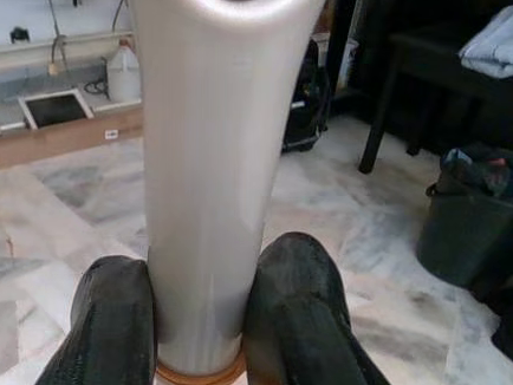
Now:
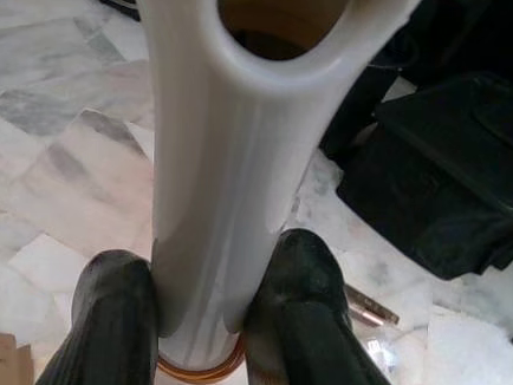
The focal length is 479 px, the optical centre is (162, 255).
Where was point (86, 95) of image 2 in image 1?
hidden
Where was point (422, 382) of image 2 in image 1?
out of view
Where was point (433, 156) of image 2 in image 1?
out of view
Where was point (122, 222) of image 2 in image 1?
hidden
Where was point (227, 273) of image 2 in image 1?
moved
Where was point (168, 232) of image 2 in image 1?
moved
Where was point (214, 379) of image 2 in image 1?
on the gripper
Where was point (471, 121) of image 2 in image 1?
out of view
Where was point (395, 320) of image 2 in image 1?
out of view
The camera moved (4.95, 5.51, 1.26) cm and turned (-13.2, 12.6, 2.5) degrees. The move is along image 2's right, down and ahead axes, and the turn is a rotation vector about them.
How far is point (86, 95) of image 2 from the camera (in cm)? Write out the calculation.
Same point in image 1: hidden, so can't triangulate
Estimated depth: about 121.3 cm
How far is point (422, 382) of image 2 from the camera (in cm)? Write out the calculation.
Same point in image 1: out of view, so can't triangulate
Estimated depth: about 85.8 cm
